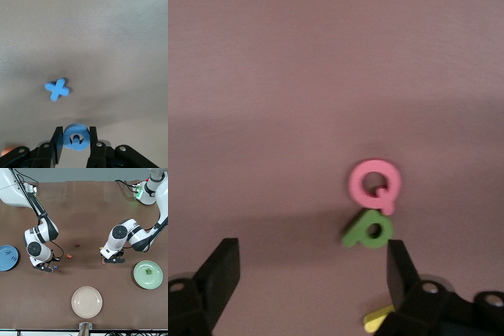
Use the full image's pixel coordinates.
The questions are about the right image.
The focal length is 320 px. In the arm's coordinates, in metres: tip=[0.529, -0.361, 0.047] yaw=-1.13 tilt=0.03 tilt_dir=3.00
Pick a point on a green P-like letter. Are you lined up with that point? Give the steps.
Green P-like letter: at (368, 228)
Going straight down, the gripper lands at: (318, 225)
Offset right in the image: about 0.035 m
Offset up in the image: about -0.003 m
Image right, in the arm's axes = (cos(yaw), sin(yaw)) = (cos(-1.13), sin(-1.13)) = (0.427, -0.904)
Image up, in the arm's axes = (-sin(yaw), cos(yaw)) = (0.904, 0.427)
Move = offset right * image right + offset up * image up = 0.035 * (0.427, -0.904) + (-0.003) * (0.904, 0.427) = (0.012, -0.033) m
Goal = tip + move = (0.529, -0.361) + (0.012, -0.033) = (0.541, -0.394) m
Distance to move = sqrt(0.012^2 + (-0.033)^2) = 0.035 m
Lined up (within 0.02 m)? 0.035 >= 0.02, so no
